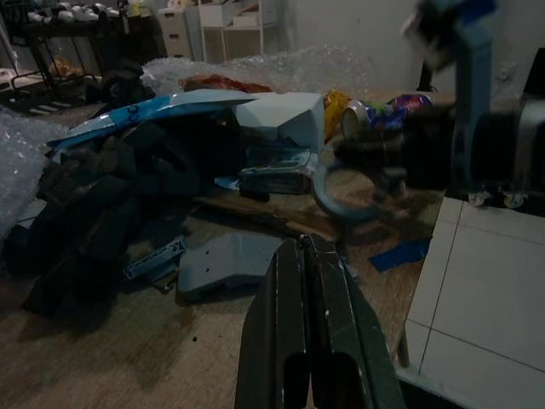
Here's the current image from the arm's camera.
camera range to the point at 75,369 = 20.0cm.
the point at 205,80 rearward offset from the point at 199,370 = 29.7cm.
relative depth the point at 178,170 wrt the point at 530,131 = 11.0cm.
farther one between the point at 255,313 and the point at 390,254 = The point at 390,254.
